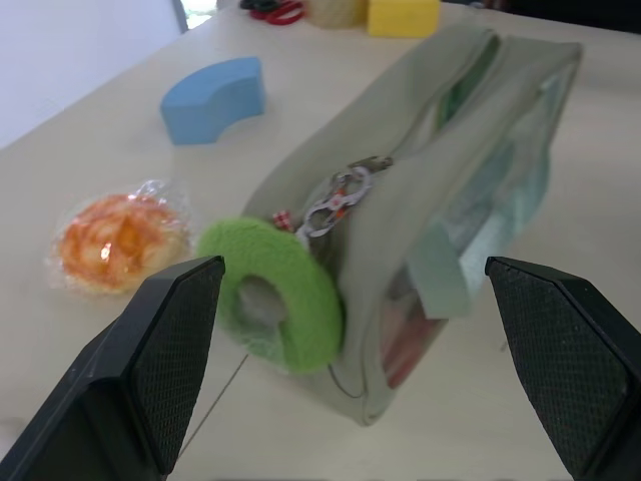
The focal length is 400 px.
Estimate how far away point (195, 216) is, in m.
0.366
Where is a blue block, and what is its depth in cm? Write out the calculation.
Location: (223, 94)
Endpoints: (164, 121), (263, 85)
Apparent span = √((263 − 164)² + (121 − 85)²) = 105 px
True span ≈ 11.8 cm
Distance from the camera = focal length × true span ÷ apparent span = 400 × 11.8 ÷ 105 = 45.0 cm
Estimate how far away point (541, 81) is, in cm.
22.3
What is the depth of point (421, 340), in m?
0.242
